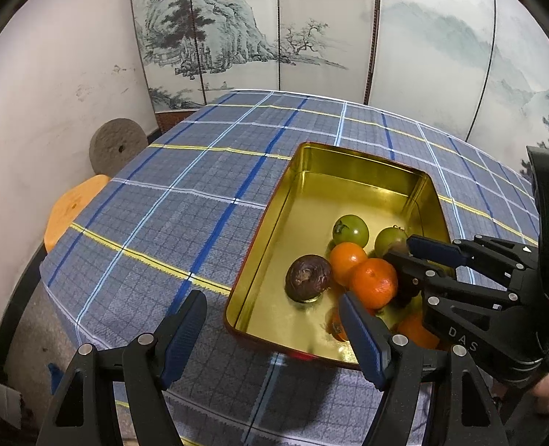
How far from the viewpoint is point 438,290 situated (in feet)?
0.34

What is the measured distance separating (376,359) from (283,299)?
0.13 m

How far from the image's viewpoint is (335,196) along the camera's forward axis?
270 millimetres

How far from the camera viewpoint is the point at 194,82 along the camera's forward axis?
1135 mm

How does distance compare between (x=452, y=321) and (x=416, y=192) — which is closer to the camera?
(x=452, y=321)

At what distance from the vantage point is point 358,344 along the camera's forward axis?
0.08 metres

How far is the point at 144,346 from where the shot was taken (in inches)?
2.45

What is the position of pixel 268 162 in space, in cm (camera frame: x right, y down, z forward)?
(-0.9, -8.8, 32.1)

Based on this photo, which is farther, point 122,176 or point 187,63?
point 187,63

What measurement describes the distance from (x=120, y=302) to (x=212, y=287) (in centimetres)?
10.2

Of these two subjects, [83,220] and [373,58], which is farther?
[373,58]

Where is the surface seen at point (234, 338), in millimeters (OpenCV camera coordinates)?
(-33, 93, 163)

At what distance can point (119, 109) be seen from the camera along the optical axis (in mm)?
1123

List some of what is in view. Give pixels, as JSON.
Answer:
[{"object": "painted folding screen", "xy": [344, 41]}]

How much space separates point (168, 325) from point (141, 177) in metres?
0.31

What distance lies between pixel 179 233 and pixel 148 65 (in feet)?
5.16

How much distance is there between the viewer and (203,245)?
0.740 feet

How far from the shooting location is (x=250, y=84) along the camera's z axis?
1.07 m
